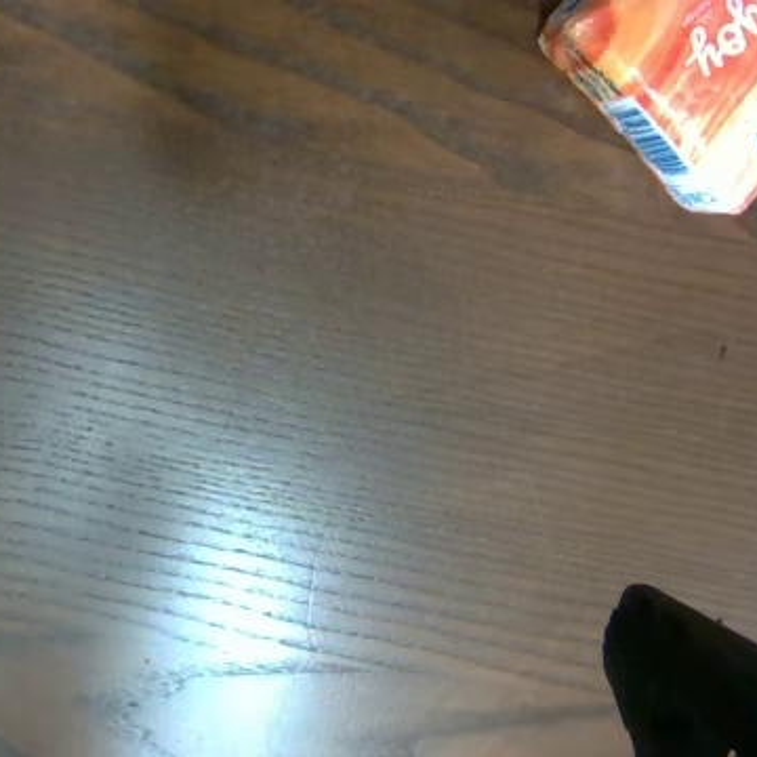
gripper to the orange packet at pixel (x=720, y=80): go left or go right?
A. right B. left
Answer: A
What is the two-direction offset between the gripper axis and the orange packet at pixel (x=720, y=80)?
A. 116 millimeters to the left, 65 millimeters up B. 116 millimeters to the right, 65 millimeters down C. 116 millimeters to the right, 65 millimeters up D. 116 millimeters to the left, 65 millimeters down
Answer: C
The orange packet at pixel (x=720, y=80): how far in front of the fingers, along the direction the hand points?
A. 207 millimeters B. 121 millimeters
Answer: B
